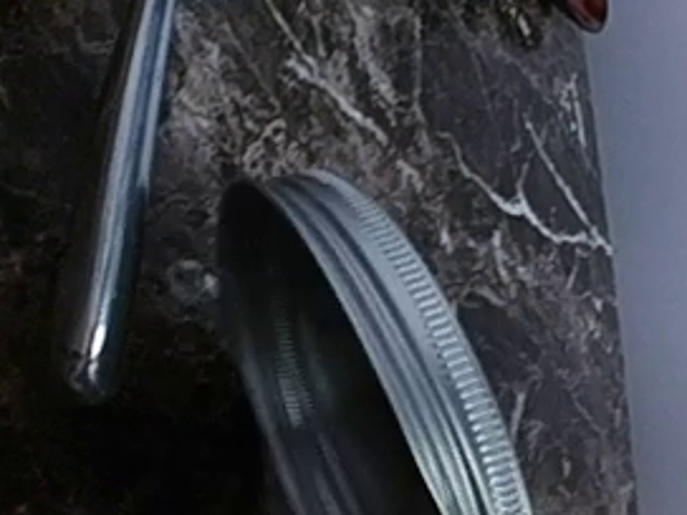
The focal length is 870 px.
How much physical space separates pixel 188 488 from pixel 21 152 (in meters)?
0.064

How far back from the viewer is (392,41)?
261mm

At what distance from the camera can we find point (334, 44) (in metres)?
0.230

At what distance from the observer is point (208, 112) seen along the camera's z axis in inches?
6.98

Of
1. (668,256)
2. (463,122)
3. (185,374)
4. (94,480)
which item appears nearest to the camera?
(94,480)

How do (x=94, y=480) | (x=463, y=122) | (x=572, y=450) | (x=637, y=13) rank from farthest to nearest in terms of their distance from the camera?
(x=637, y=13)
(x=572, y=450)
(x=463, y=122)
(x=94, y=480)

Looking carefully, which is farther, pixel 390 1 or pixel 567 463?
pixel 567 463

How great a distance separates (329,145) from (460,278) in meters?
0.076

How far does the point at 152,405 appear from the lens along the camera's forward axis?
0.148 metres

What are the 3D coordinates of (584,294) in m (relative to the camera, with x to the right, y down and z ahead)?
(0.108, 0.017, 0.379)

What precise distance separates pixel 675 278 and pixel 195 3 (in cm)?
39.5

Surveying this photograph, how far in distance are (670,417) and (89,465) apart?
40.4 cm

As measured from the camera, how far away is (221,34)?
7.29 inches

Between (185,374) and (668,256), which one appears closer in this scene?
(185,374)

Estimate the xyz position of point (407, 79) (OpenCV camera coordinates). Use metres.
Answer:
(0.020, -0.055, 0.265)

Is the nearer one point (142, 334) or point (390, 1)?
point (142, 334)

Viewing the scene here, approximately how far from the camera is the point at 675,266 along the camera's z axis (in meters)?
0.494

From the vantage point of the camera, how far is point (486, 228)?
294 mm

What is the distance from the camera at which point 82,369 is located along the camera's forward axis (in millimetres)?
122

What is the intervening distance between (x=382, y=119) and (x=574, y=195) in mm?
182

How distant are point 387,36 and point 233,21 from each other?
0.259 ft

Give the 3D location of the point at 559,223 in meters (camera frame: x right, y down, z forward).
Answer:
(0.094, -0.014, 0.368)

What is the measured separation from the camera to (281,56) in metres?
0.205
